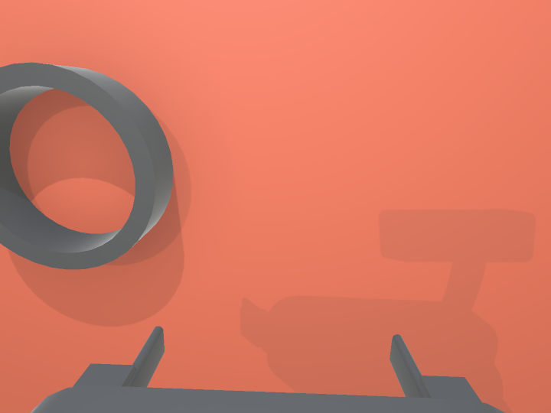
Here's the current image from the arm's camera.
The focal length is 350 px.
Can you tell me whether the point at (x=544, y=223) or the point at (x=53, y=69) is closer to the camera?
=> point at (x=53, y=69)
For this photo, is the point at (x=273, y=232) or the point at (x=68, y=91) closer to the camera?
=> point at (x=68, y=91)
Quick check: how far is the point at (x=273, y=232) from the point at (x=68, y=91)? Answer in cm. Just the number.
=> 11.2
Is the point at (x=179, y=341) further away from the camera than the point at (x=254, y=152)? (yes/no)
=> Yes
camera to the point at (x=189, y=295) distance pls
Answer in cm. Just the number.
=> 20.1
